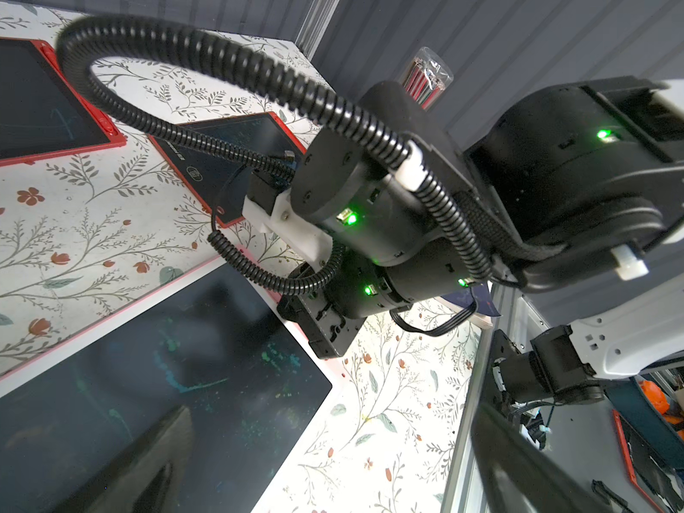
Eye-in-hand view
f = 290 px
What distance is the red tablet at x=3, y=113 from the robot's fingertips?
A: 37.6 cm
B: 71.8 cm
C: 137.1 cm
A
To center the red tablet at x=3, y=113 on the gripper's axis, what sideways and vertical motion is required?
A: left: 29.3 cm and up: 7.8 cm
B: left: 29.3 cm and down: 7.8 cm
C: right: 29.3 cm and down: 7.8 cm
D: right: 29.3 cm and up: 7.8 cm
A
